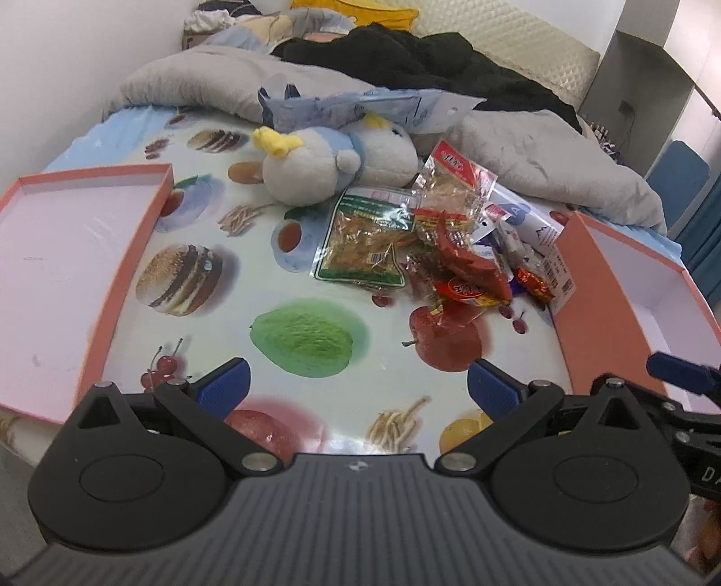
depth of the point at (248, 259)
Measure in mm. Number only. 346
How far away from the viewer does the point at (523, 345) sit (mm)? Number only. 355
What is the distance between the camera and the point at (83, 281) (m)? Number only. 0.264
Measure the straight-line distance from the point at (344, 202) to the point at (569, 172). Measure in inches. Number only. 20.6
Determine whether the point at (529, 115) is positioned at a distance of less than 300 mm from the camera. no
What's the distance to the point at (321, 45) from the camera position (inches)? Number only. 25.5
